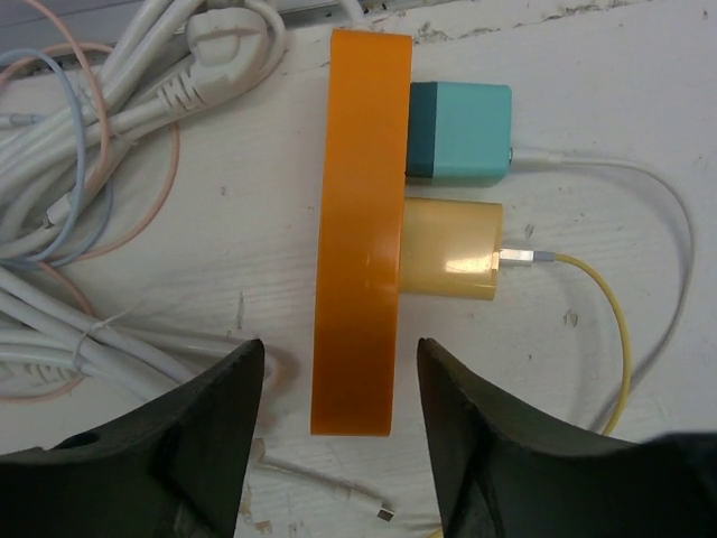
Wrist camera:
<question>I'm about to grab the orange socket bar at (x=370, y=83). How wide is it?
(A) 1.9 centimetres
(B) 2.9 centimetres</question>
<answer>(B)</answer>
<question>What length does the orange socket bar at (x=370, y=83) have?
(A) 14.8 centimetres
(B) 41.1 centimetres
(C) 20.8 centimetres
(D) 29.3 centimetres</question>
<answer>(A)</answer>
